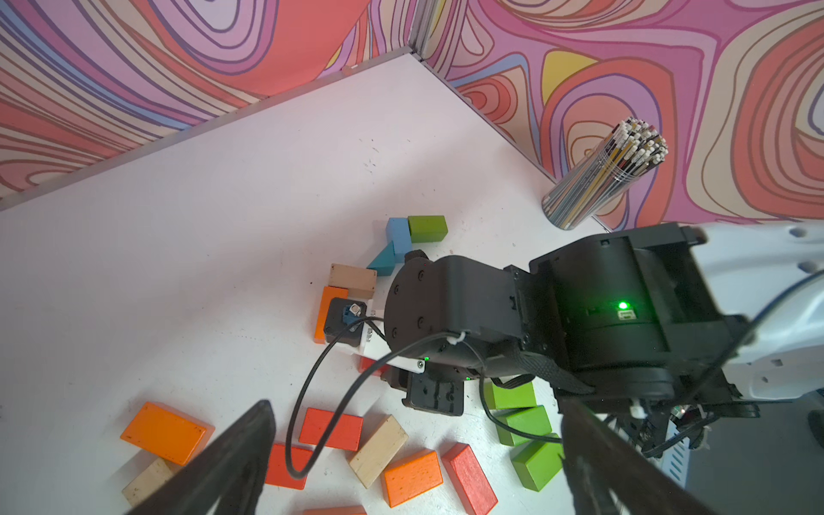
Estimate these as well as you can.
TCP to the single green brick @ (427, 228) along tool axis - 342 millimetres
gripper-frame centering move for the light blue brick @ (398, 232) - 22 millimetres left and 76 millimetres down
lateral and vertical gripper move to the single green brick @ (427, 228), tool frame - 22 millimetres right and 78 millimetres down
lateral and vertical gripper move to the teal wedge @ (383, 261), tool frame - 41 millimetres left and 99 millimetres down
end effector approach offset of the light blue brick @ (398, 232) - 323 millimetres
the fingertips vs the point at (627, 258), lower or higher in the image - lower
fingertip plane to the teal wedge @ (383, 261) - 284 millimetres
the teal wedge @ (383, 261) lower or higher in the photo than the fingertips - higher
